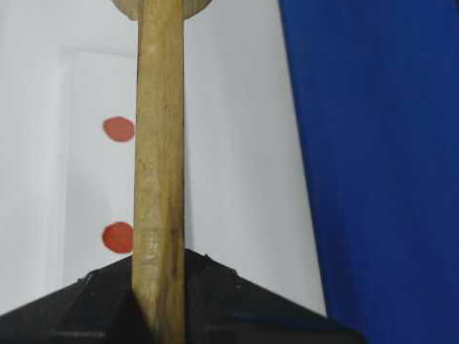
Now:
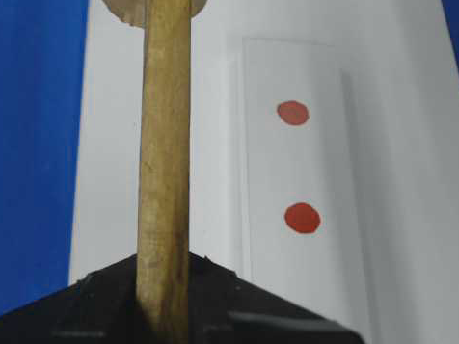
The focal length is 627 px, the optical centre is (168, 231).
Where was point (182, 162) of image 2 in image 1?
moved
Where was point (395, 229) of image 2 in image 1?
[218, 248]
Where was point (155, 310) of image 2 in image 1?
moved
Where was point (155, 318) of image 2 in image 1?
moved
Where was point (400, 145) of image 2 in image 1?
[228, 164]
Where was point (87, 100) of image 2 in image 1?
out of view
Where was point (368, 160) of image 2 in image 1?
[196, 178]
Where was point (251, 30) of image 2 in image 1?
[85, 41]
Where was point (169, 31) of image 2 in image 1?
moved
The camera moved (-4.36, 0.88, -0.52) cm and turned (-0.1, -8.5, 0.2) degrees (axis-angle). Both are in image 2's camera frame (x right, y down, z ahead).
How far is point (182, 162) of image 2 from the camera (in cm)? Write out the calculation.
Match in image 1: it moved, so can't triangulate
Estimated depth ≈ 13.3 cm
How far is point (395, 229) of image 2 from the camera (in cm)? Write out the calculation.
Match in image 1: (218, 248)
Lens distortion: small
Corrected for the turn = (218, 248) rotated by (0.1, 8.5, -0.2) degrees = (313, 247)
Parallax in x = 313 - 395 = -82 px
Pixels from centre = 313 - 168 = 145 px
Depth = (focal length × move right - pixels from centre × move ahead) / parallax = (627 × (-4.36) - 145 × (-0.52)) / (-82) = (-2733.72 - (-75.4)) / (-82) = -2658.32 / (-82) = 32.4 cm
